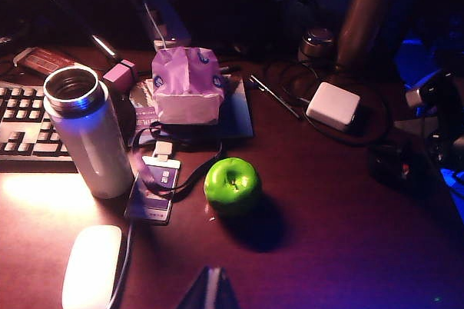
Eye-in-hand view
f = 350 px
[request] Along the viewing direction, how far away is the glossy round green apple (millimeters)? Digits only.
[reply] 472
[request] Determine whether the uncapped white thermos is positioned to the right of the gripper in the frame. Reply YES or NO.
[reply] NO.
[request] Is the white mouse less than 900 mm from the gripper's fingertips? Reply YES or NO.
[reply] YES.
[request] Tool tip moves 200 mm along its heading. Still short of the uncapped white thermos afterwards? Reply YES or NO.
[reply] YES.
